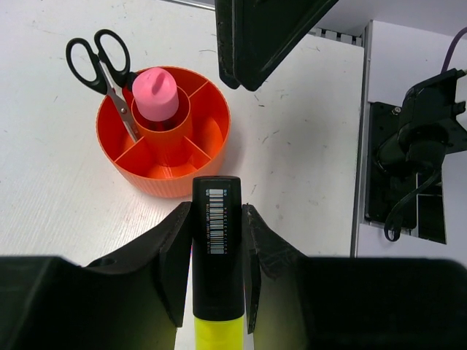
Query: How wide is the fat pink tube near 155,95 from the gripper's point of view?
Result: 41 millimetres
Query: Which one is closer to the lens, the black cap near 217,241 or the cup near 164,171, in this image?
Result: the black cap
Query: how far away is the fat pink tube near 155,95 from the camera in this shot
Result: 262 millimetres
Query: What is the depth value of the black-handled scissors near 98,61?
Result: 312 millimetres
